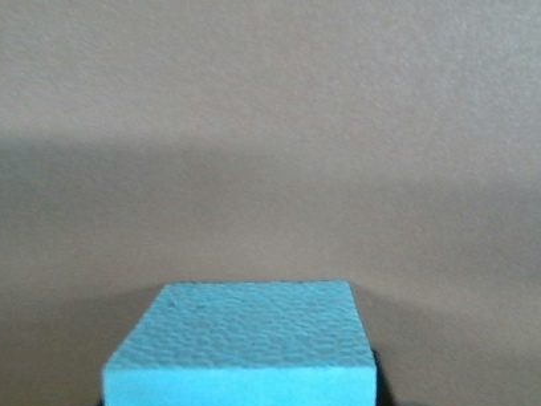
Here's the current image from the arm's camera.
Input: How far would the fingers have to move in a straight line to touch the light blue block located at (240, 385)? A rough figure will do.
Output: Approx. 6 cm.
